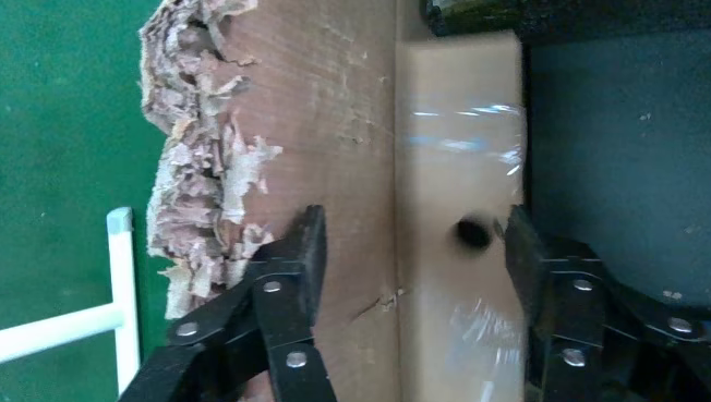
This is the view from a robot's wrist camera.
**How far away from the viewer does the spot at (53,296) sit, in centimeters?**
126.5 centimeters.

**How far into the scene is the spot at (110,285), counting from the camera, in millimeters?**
1182 millimeters.

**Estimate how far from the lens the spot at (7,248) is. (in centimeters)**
131.2 centimeters.

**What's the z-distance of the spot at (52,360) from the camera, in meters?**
1.238 meters.

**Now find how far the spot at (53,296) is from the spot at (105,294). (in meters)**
0.169 meters.

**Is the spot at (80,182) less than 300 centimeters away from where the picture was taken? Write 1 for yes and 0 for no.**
1

